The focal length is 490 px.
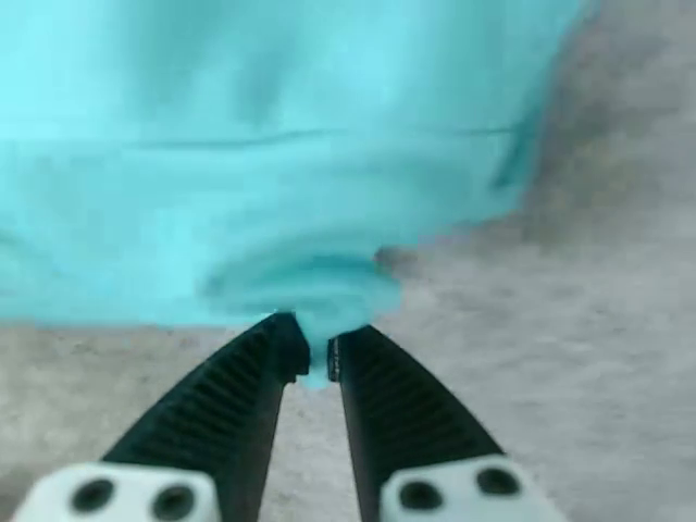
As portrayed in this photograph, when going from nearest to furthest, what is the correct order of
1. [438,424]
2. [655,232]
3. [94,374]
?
[438,424] → [655,232] → [94,374]

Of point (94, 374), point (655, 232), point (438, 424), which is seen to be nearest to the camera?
point (438, 424)

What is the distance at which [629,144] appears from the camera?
11.0 centimetres

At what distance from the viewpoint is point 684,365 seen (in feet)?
0.513

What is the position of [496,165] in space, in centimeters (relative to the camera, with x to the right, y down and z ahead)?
(3.3, -1.9, 10.7)

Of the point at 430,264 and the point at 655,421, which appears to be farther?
the point at 655,421

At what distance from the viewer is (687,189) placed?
0.117 m

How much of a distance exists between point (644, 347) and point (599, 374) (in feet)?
0.053

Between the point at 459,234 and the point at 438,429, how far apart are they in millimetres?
52

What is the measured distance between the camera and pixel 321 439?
0.184 m

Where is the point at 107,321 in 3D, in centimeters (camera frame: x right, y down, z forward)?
(-6.7, 1.9, 14.1)

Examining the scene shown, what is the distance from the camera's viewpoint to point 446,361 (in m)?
0.156

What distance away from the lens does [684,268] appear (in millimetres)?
132

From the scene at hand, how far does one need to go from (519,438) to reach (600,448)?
3.2 centimetres

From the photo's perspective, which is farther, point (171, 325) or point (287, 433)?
point (287, 433)

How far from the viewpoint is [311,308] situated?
129 millimetres

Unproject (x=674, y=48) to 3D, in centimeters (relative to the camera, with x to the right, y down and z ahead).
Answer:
(6.5, -4.0, 9.6)

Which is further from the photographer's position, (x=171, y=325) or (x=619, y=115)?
(x=171, y=325)

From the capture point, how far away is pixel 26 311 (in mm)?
139

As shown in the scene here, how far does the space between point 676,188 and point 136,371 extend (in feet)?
0.525

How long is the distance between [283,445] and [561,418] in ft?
0.331

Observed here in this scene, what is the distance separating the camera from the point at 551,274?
0.438 feet

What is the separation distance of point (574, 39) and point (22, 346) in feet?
0.557
